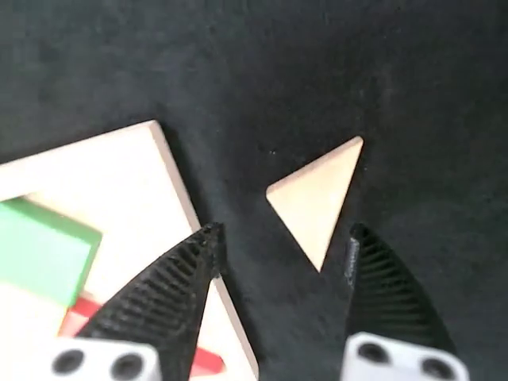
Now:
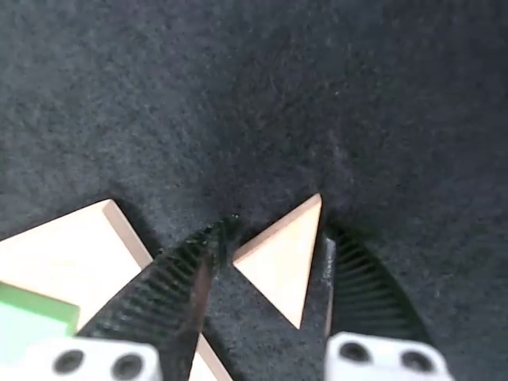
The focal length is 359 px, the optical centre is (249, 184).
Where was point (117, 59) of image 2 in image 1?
out of view
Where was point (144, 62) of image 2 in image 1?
out of view
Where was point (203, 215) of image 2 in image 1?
[242, 148]
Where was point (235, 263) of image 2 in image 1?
[266, 195]
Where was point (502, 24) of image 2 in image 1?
out of view
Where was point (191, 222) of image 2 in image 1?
[229, 156]
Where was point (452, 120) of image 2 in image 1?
[499, 70]
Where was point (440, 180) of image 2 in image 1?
[479, 132]
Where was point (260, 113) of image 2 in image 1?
[316, 44]
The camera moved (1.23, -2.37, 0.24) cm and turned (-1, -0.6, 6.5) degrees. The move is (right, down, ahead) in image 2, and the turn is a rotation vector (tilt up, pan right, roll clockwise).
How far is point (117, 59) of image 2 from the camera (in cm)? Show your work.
Match in image 1: out of view, so can't triangulate
Estimated depth ≈ 9.7 cm
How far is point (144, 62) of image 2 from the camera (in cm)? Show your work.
Match in image 1: out of view, so can't triangulate
Estimated depth ≈ 9.6 cm
